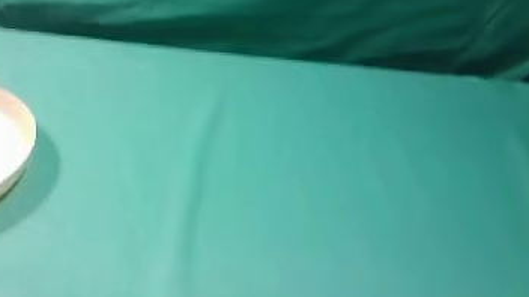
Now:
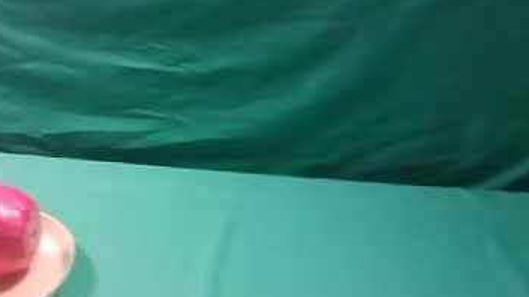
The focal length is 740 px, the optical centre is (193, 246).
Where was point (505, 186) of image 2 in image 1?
[526, 77]
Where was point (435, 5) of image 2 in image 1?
out of view
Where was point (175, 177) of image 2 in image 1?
[154, 57]
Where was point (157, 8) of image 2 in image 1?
out of view
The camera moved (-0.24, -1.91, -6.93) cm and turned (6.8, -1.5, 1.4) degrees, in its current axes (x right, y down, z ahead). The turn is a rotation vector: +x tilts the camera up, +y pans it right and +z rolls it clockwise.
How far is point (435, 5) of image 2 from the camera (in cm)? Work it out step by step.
Same point in image 1: out of view, so can't triangulate
Depth ≈ 67.0 cm
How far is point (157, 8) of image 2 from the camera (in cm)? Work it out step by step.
Same point in image 1: out of view, so can't triangulate
Depth ≈ 73.1 cm
